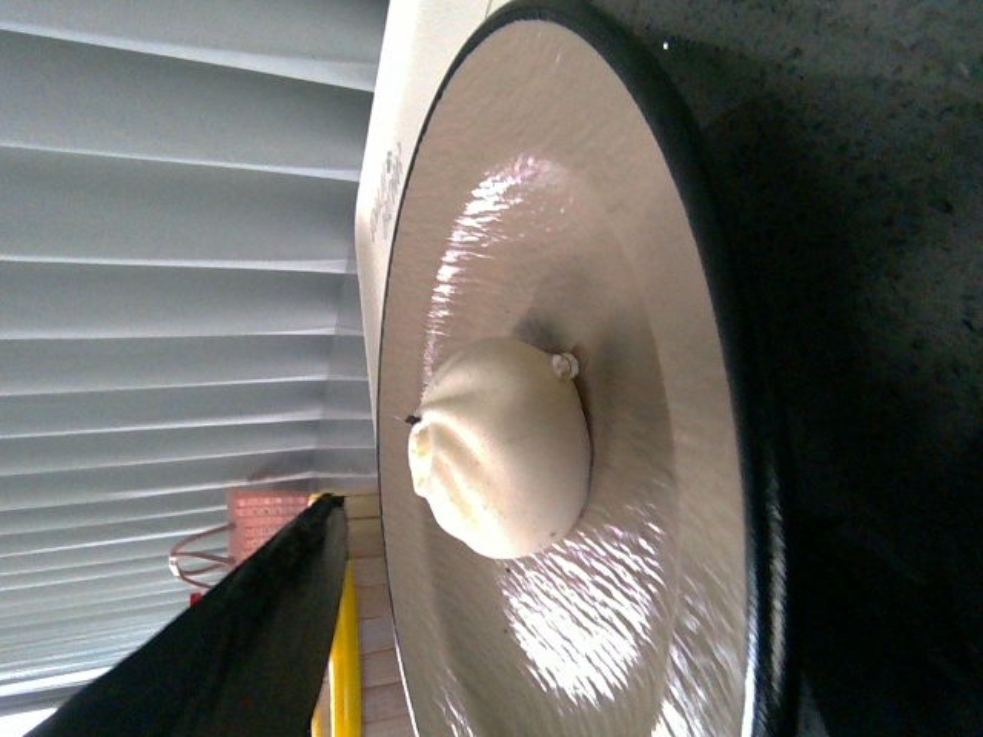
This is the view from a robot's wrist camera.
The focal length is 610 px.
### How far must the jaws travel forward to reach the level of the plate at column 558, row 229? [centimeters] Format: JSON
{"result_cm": 7.8}

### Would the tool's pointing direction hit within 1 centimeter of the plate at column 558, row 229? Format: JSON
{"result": false}

